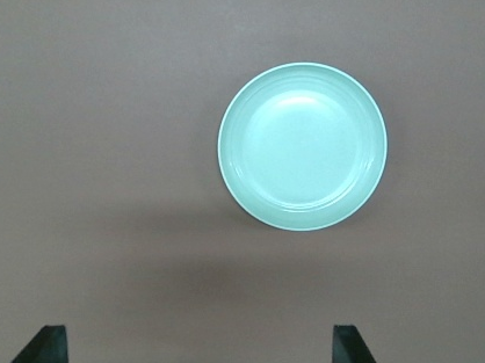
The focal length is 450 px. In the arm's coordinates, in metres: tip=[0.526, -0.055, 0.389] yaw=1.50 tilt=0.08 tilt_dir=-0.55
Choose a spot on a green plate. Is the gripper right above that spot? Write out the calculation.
Green plate: at (302, 136)
Going straight down, the gripper lands at: (232, 169)
Error right in the image ≈ 0.084 m
Error up in the image ≈ 0.036 m
Image right, in the arm's axes = (cos(yaw), sin(yaw)) = (cos(1.50), sin(1.50)) = (0.071, 0.997)
Image up, in the arm's axes = (-sin(yaw), cos(yaw)) = (-0.997, 0.071)
Move = error right × image right + error up × image up = 0.084 × (0.071, 0.997) + 0.036 × (-0.997, 0.071) = (-0.030, 0.086) m
New position = tip + move = (0.526, -0.055) + (-0.030, 0.086) = (0.496, 0.031) m
Distance to move = √((-0.030)² + 0.086²) = 0.091 m
Lined up (within 0.02 m)? 0.091 ≥ 0.02, so no
